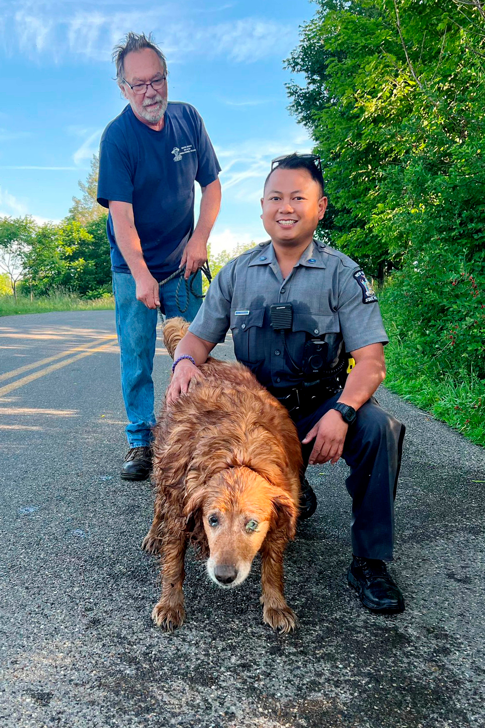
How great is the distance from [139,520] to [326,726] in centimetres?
186

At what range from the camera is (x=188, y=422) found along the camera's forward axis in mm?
2498

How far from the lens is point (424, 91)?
7699 millimetres

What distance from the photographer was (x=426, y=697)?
6.30ft

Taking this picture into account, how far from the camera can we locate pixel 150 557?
9.68ft

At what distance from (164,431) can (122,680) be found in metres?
1.12

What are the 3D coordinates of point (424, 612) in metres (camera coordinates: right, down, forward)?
(0.83, 1.13, 2.43)

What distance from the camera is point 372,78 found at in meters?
14.4

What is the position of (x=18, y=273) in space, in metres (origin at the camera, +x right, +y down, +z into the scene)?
(-19.81, -8.01, 47.19)

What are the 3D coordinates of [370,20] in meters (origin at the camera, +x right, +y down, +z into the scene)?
(4.06, -10.87, 16.89)

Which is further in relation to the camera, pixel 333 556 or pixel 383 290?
pixel 383 290

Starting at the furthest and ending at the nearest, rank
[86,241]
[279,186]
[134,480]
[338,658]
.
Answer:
1. [86,241]
2. [134,480]
3. [279,186]
4. [338,658]

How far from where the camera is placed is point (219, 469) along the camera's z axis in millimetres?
2188

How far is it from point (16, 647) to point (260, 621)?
3.38 feet

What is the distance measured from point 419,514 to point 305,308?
1541 mm

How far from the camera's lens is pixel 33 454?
4574 mm

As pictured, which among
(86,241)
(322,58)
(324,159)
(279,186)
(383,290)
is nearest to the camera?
(279,186)

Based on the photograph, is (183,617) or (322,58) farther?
(322,58)

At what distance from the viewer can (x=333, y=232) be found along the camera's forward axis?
2314cm

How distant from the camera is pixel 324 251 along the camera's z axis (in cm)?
323

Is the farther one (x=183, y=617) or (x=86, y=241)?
(x=86, y=241)

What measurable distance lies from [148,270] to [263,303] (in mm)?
1343

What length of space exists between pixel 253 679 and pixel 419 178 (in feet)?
20.7
